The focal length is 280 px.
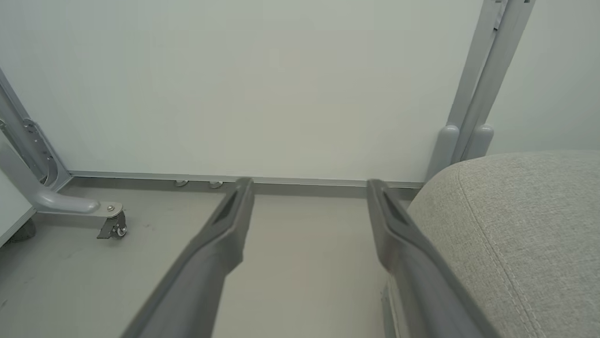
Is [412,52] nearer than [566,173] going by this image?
No

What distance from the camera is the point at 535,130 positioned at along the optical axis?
56.3 cm

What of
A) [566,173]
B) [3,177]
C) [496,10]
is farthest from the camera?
[3,177]

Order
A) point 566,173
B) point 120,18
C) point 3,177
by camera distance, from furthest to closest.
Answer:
point 3,177 > point 120,18 > point 566,173

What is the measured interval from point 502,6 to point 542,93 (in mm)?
191

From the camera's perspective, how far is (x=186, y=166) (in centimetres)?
69.9

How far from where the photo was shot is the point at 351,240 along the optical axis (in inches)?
25.29

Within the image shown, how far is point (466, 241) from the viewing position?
0.27m

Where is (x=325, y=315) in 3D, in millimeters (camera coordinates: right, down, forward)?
(46, 266, 517)

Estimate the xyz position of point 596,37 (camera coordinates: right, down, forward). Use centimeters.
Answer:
(50.2, -22.1, 44.6)

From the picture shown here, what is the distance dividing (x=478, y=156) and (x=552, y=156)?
0.30m

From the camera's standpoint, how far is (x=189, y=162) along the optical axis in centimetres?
69.1

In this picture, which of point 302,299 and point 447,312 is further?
point 302,299

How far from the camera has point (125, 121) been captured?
0.63 m

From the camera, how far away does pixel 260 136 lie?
2.049 ft

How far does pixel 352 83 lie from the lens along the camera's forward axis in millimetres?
536

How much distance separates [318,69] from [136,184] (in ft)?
2.07

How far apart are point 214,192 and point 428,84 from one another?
58.6 cm

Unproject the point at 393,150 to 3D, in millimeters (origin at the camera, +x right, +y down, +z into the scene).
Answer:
(207, -41, 621)

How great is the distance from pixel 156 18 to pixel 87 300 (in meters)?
0.56

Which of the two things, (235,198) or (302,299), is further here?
(302,299)

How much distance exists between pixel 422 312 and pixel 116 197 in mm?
891

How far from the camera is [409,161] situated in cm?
63.7
